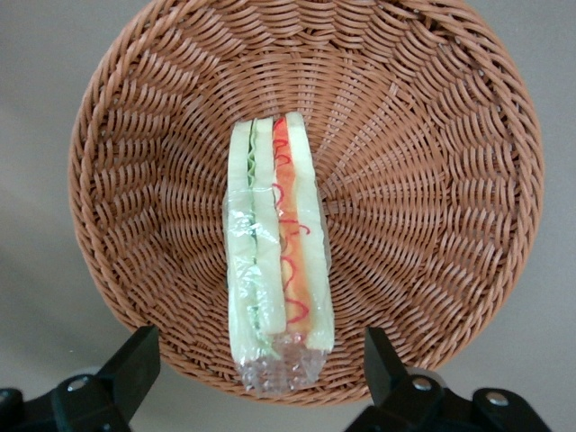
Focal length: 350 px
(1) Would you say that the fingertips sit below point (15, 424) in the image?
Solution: no
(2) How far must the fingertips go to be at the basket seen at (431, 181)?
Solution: about 166 millimetres
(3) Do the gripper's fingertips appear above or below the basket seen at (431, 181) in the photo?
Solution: below
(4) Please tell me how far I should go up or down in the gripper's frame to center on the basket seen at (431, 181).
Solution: up 65 millimetres
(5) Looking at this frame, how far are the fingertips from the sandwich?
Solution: about 34 millimetres
